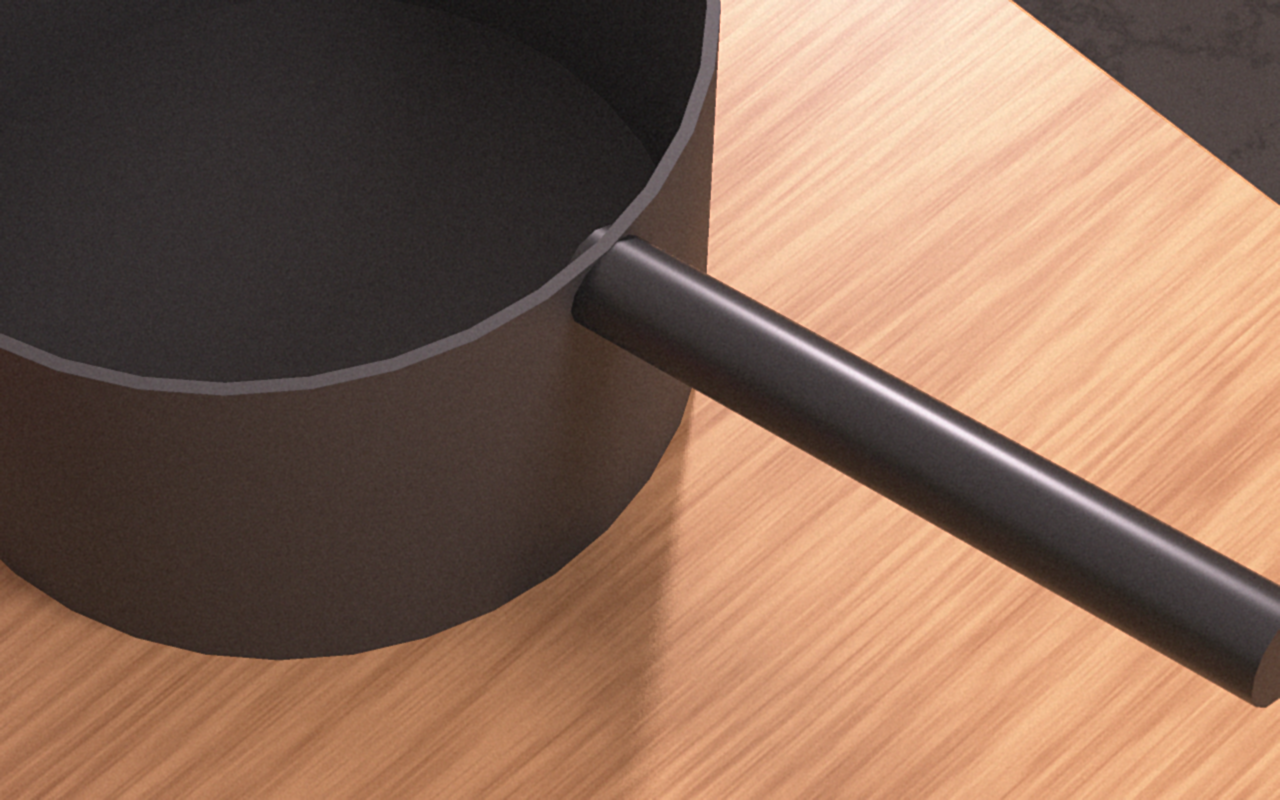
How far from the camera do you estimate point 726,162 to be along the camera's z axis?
89.9 cm

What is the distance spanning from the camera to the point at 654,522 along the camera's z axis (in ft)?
2.766

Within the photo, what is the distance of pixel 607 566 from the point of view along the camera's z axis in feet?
2.745

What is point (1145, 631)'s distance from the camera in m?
0.675

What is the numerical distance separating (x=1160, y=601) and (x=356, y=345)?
0.260 metres

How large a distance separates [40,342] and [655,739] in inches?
7.11

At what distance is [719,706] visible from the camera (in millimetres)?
817

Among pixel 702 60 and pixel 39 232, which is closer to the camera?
pixel 702 60

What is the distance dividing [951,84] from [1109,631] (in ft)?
0.525

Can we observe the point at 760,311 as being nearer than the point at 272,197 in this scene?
Yes

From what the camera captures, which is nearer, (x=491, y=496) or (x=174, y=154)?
(x=491, y=496)

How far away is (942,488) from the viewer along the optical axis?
697 millimetres

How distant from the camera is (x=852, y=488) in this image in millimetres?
847

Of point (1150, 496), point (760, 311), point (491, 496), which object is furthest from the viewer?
point (1150, 496)

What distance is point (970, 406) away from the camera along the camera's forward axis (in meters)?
0.860

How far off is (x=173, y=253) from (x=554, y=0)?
112 mm

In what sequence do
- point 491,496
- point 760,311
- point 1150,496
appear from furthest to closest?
point 1150,496, point 491,496, point 760,311

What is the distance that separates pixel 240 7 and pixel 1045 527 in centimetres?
32.2

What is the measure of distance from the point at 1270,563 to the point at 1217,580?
171mm

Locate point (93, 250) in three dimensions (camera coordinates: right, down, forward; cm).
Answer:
(-13.3, -3.6, 88.2)

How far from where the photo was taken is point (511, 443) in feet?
2.543

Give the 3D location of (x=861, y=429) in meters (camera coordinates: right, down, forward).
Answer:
(0.043, 0.006, 0.707)

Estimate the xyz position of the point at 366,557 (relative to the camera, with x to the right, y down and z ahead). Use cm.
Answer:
(-5.9, 3.4, 78.9)
